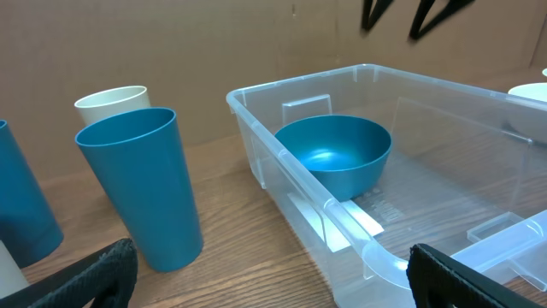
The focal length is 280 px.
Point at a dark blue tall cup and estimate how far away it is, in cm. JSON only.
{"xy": [130, 145], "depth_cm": 22.9}
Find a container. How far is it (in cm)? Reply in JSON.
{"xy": [456, 198], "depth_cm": 36.3}
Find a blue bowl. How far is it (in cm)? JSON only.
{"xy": [338, 145], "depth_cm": 46.6}
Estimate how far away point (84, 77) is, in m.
0.48
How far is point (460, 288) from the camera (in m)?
0.07
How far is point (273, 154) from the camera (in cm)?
26.0
